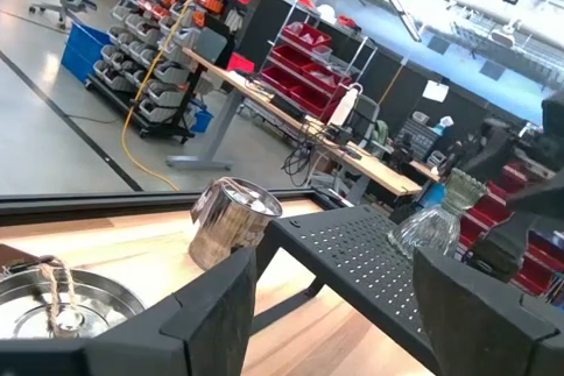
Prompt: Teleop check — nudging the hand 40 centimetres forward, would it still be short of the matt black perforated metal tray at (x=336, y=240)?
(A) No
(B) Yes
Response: A

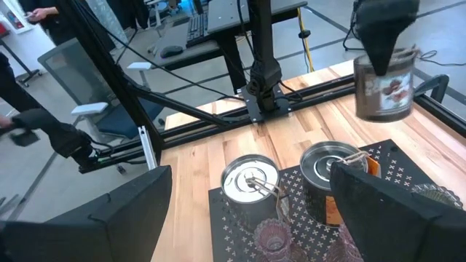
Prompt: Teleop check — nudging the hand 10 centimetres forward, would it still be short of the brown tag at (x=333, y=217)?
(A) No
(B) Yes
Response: B

